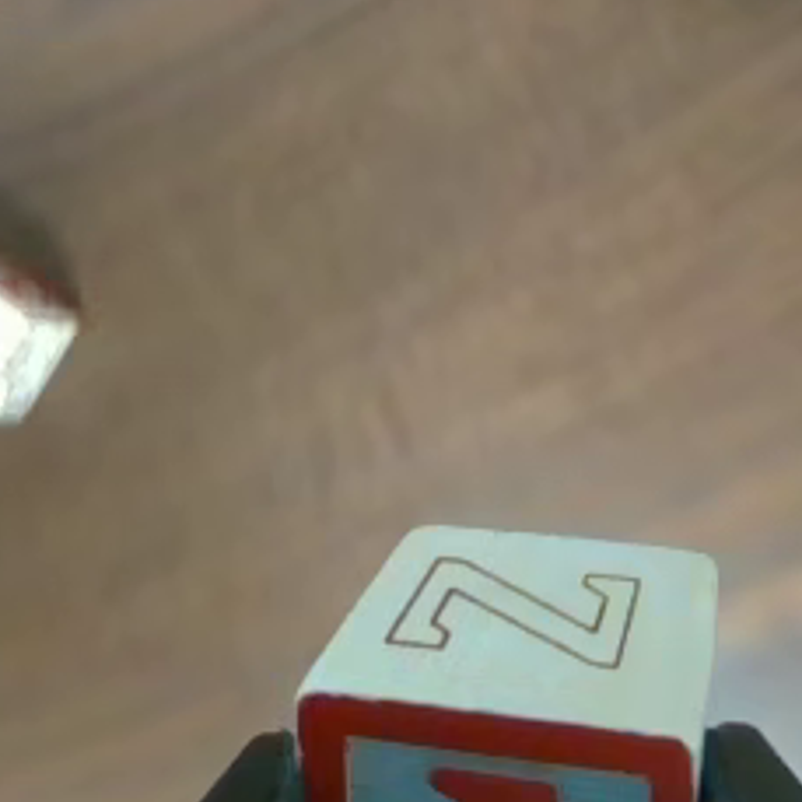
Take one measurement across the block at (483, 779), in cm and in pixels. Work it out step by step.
Real size ~ 2.9 cm
Endpoints: (304, 763), (694, 798)
Size in the image = sqrt((694 - 304)**2 + (798 - 763)**2) = 392 px
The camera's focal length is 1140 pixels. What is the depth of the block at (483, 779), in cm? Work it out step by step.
Distance from the camera = focal length * real size / size in the image = 1140 * 2.9 / 392 = 8.4 cm
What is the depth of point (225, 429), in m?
0.307
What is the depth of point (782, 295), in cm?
28.2
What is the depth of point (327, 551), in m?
0.303
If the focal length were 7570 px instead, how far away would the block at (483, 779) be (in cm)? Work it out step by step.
Distance from the camera = focal length * real size / size in the image = 7570 * 2.9 / 392 = 56.0 cm
